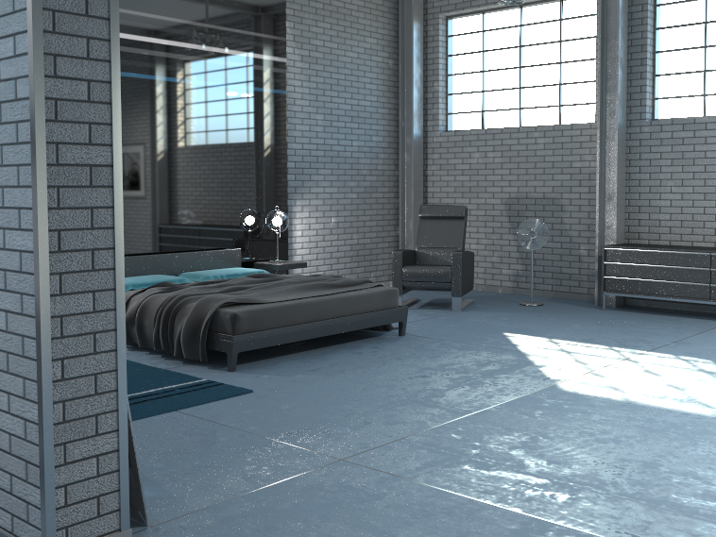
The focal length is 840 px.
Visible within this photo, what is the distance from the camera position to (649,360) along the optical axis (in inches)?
243

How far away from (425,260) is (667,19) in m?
3.67

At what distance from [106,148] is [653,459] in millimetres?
2836

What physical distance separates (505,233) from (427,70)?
2.41 metres

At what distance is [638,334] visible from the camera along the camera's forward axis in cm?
729

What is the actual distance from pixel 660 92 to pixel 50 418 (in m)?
7.77

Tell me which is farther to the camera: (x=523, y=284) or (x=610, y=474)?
(x=523, y=284)

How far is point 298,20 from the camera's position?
31.2 ft

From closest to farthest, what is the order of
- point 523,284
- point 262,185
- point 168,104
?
point 168,104 < point 262,185 < point 523,284

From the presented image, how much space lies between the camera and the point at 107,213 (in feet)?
9.64

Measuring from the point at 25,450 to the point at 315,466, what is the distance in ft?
4.62

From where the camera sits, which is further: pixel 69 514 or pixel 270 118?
pixel 270 118

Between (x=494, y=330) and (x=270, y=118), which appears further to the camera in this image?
(x=270, y=118)

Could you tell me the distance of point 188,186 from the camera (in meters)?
8.39

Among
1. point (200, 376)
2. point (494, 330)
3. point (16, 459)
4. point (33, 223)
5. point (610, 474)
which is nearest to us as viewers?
point (33, 223)

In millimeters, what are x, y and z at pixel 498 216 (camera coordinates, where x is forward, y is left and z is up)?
(10180, -1718, 636)

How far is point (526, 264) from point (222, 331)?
494 centimetres

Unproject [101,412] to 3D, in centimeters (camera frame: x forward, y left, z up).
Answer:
(298, 89, -50)

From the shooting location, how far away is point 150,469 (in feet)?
12.9

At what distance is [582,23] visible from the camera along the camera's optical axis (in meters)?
9.42

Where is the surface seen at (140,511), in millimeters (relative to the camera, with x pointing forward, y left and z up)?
(3303, 836, -933)

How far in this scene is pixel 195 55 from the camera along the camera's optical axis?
328 inches

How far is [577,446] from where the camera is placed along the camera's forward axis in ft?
13.7
